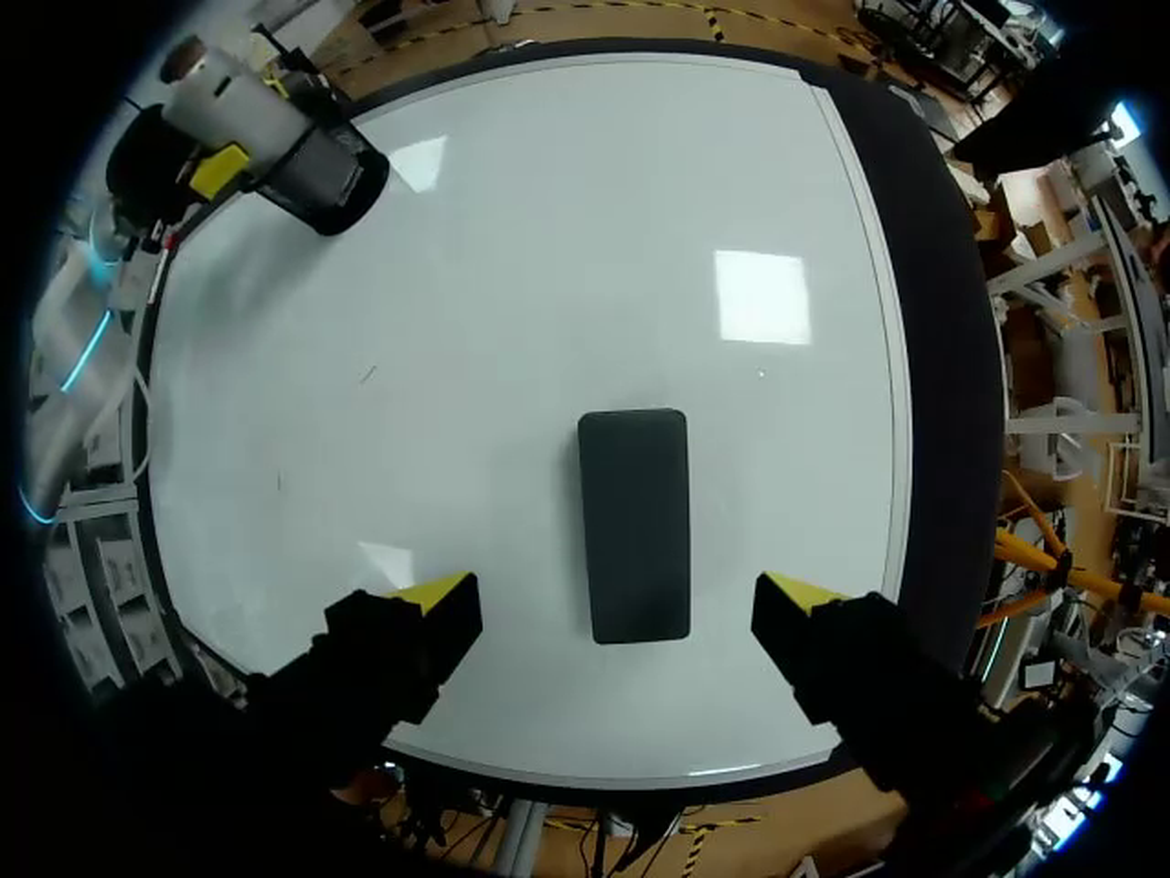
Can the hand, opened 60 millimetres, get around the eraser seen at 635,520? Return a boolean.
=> True
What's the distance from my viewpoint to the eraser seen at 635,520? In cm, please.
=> 16.6 centimetres
